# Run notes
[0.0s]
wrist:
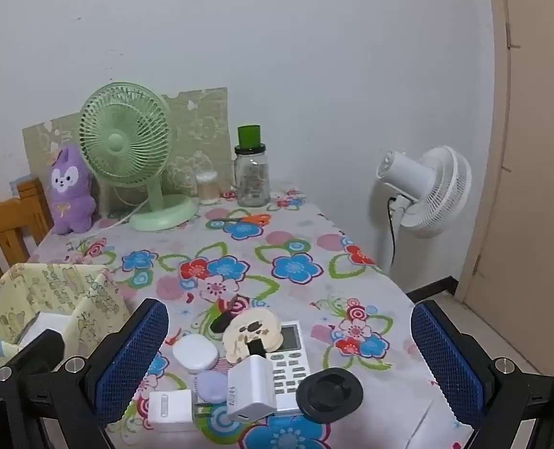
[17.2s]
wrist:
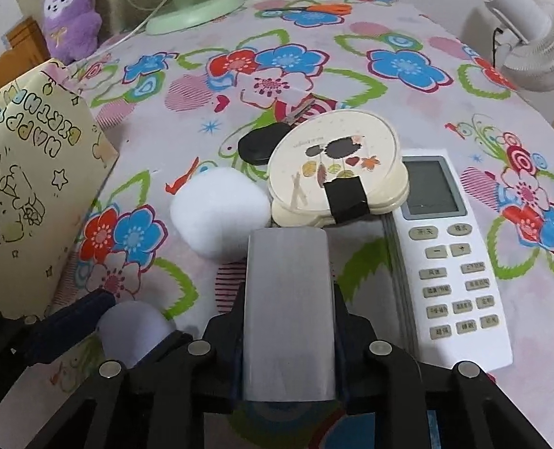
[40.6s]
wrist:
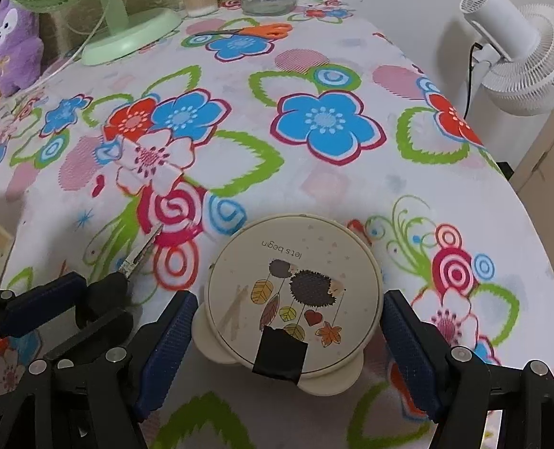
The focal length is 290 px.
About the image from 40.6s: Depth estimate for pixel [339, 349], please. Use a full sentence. The depth of pixel [339, 349] is 10.1 cm.
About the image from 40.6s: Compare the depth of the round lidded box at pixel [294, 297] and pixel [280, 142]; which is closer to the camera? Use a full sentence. Of the two, the round lidded box at pixel [294, 297] and pixel [280, 142], the one nearest the camera is the round lidded box at pixel [294, 297].
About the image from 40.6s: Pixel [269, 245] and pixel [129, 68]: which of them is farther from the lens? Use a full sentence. Between pixel [269, 245] and pixel [129, 68], the object deeper in the scene is pixel [129, 68].
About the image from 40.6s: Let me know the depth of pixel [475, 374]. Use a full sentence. Pixel [475, 374] has a depth from the camera of 5.9 cm.
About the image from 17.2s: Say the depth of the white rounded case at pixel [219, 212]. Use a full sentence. The distance between the lens and the white rounded case at pixel [219, 212] is 14.0 cm.
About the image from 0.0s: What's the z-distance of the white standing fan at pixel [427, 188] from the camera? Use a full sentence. The camera is separated from the white standing fan at pixel [427, 188] by 74.6 cm.
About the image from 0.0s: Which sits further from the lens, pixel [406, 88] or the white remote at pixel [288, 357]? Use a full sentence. Between the white remote at pixel [288, 357] and pixel [406, 88], the one lying at greater depth is pixel [406, 88].
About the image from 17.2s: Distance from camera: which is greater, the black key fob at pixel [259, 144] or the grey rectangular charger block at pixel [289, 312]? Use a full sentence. Between the black key fob at pixel [259, 144] and the grey rectangular charger block at pixel [289, 312], the one lying at greater depth is the black key fob.
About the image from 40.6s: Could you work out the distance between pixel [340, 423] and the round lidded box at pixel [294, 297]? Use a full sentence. The distance separating pixel [340, 423] and the round lidded box at pixel [294, 297] is roughly 6.2 cm.
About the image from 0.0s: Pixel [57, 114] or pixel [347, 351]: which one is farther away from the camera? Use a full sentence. Of pixel [57, 114] and pixel [347, 351], the more remote from the camera is pixel [57, 114].
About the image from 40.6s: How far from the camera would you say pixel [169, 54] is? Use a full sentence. The estimated depth of pixel [169, 54] from the camera is 29.2 cm.
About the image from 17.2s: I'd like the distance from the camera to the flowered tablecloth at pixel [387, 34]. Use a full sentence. The estimated depth of the flowered tablecloth at pixel [387, 34] from the camera is 26.9 cm.
